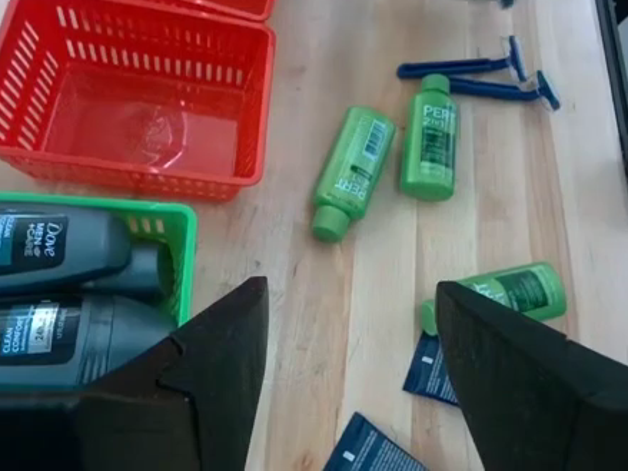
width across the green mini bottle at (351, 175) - 3.4 centimeters
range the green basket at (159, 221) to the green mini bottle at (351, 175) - 12.5 centimeters
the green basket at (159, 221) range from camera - 24.1 centimeters
